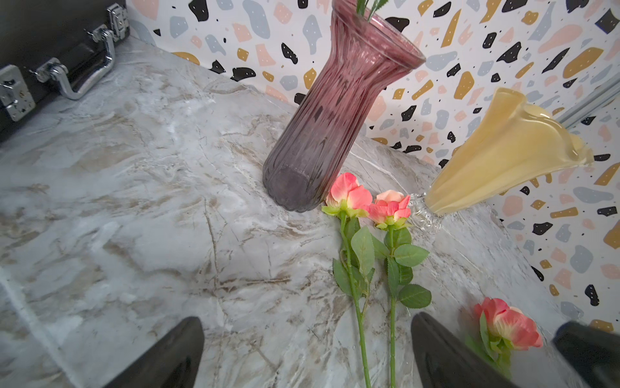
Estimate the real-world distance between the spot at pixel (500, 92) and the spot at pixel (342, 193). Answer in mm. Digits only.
271
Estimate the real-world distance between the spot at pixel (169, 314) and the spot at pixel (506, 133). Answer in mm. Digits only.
449
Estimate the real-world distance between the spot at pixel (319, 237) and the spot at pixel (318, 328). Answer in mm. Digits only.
109
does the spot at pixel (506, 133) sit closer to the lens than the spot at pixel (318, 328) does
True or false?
false
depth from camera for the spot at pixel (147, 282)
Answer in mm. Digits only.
198
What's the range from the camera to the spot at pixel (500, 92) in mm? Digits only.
322
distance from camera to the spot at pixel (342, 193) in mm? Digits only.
324
